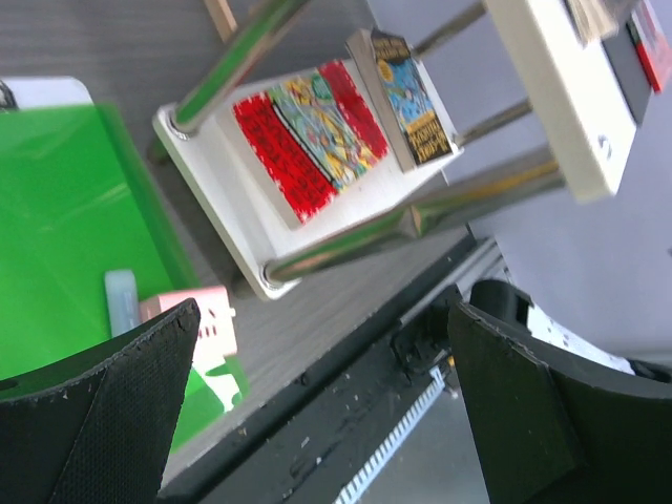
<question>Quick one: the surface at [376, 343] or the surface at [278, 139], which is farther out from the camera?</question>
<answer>The surface at [376, 343]</answer>
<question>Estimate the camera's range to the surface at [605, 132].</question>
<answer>Around 188 mm</answer>
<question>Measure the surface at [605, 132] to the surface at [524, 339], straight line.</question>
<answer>Around 139 mm</answer>
